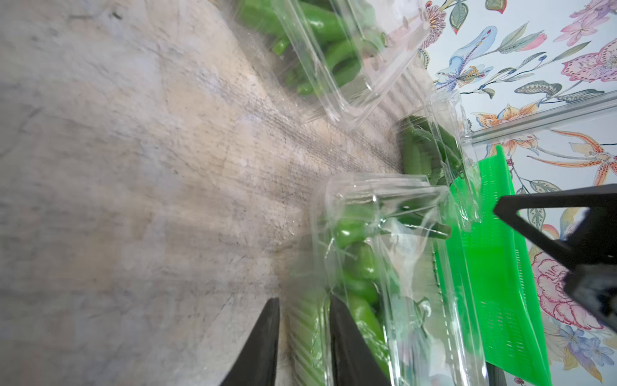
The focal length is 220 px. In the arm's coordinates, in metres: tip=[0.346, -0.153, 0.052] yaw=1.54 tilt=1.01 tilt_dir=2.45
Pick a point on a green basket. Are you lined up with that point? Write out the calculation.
Green basket: pixel (506, 302)
Where the gripper would land if lowered straight down: (254, 296)
Gap right in the picture ≈ 0.302 m
Gap up in the picture ≈ -0.035 m
Picture right, in the arm's axes = (cos(yaw), sin(yaw)) = (cos(1.54), sin(1.54)) = (0.031, 1.000)
Picture up, in the arm's axes = (-sin(yaw), cos(yaw)) = (-1.000, 0.031)
Move = gap right × picture right + gap up × picture up = 0.302 × (0.031, 1.000) + (-0.035) × (-1.000, 0.031) = (0.044, 0.301) m
New position = tip + move = (0.346, -0.153) + (0.044, 0.301) = (0.390, 0.148) m
Length of the move = √(0.044² + 0.301²) = 0.304 m
Lined up (within 0.02 m)? 0.304 ≥ 0.02, so no
